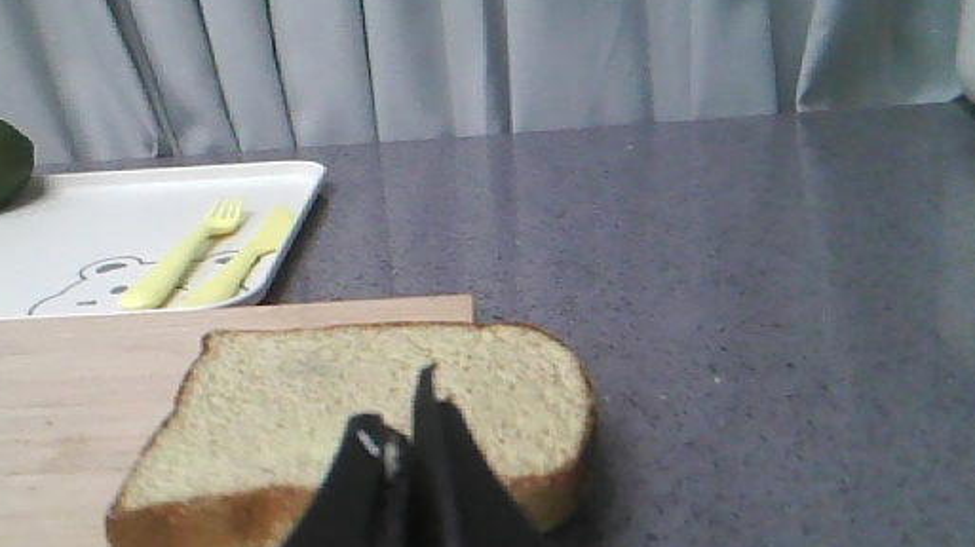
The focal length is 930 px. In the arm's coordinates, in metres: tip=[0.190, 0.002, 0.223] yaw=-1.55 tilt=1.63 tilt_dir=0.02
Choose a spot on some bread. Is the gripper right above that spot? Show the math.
Bread: pixel (229, 473)
Spot straight below the gripper: below the picture
Error right in the picture ~ -0.060 m
Error up in the picture ~ 0.139 m
Picture right, in the arm's axes = (cos(yaw), sin(yaw)) = (cos(-1.55), sin(-1.55)) = (0.021, -1.000)
Picture up, in the arm's axes = (-sin(yaw), cos(yaw)) = (1.000, 0.021)
Move = error right * picture right + error up * picture up = -0.060 * (0.021, -1.000) + 0.139 * (1.000, 0.021) = (0.138, 0.063) m
Goal = tip + move = (0.190, 0.002) + (0.138, 0.063) = (0.328, 0.065) m
Distance to move = sqrt(0.138**2 + 0.063**2) = 0.152 m
Lined up (within 0.02 m)? 0.152 >= 0.02, so no
